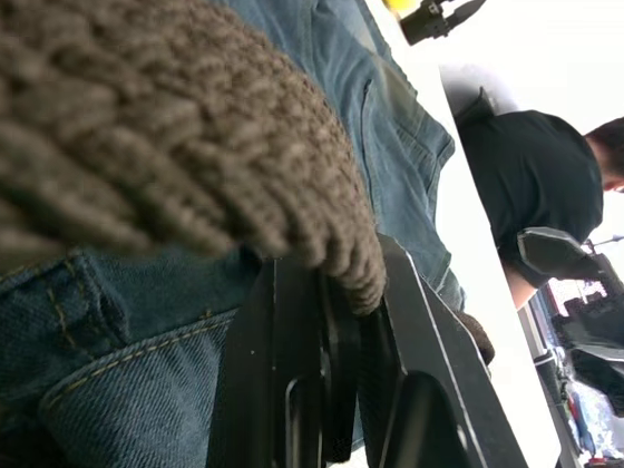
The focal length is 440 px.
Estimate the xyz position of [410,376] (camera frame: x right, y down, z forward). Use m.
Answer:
(0.013, 0.019, 0.058)

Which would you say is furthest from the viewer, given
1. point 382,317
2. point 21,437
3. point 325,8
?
point 325,8

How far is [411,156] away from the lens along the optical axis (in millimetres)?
395

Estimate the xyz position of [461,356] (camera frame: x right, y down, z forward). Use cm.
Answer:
(2.1, 1.7, 6.2)

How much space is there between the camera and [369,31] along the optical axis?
41.0cm

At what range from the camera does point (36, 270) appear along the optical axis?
3.88 inches

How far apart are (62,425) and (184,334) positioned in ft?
0.122

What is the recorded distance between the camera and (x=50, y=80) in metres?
0.040

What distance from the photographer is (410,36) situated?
63.3 centimetres

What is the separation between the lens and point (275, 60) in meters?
0.062

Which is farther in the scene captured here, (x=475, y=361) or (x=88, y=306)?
(x=88, y=306)

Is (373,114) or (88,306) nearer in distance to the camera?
(88,306)

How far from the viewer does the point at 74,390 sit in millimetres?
95

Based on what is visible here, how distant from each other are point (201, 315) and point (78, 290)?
4.2 cm

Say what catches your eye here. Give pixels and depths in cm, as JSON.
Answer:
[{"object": "person", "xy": [544, 174], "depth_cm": 94.3}]

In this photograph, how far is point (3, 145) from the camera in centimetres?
3.9
